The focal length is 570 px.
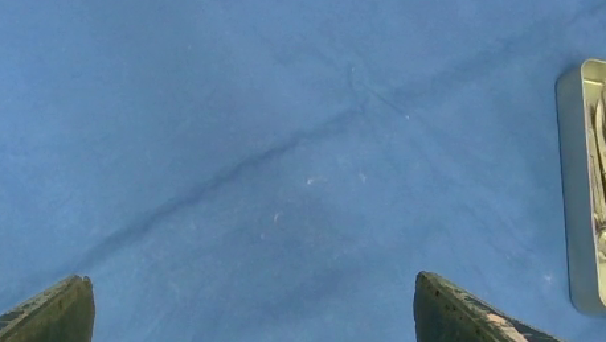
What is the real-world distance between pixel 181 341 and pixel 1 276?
0.379 ft

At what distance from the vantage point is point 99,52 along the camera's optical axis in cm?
39.0

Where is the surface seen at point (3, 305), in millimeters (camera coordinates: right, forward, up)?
(-179, 322, -80)

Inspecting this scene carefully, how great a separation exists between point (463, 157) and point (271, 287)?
180mm

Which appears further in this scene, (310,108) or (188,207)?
(310,108)

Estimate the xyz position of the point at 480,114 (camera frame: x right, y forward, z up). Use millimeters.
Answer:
(137, 461, 43)

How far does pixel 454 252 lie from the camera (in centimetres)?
41.7

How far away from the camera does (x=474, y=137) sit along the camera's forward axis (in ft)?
1.484

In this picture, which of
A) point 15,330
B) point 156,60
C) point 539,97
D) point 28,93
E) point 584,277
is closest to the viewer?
point 15,330

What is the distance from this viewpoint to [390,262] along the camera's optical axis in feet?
1.314

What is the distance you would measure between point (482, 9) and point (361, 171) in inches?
7.34

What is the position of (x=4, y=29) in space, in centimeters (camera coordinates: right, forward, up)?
(-20.0, 37.6, 9.5)

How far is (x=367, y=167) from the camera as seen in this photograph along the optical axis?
1.374 feet

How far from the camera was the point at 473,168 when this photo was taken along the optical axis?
1.454 ft

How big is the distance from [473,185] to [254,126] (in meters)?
0.170

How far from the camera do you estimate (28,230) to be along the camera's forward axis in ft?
1.114

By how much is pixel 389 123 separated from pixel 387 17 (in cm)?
9.0

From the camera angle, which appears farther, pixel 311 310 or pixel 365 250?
pixel 365 250

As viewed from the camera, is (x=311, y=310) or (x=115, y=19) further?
(x=115, y=19)

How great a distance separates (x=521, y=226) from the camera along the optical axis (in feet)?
1.443

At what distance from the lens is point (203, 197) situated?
1.239ft

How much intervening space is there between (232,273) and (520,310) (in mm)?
212

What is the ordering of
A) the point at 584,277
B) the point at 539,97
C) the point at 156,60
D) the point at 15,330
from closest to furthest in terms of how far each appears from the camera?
1. the point at 15,330
2. the point at 156,60
3. the point at 584,277
4. the point at 539,97
